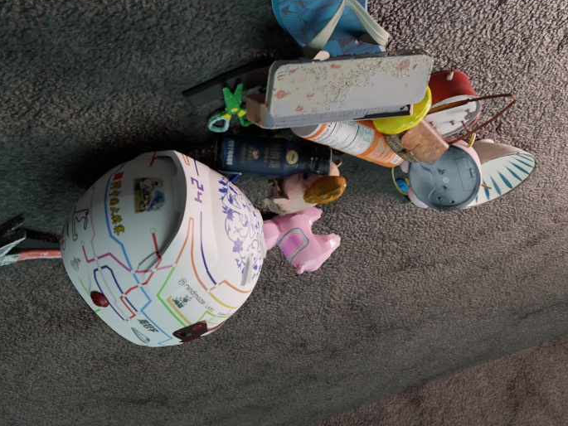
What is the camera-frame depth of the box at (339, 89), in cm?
94.5
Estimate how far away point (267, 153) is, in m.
1.028
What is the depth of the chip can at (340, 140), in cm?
110.7
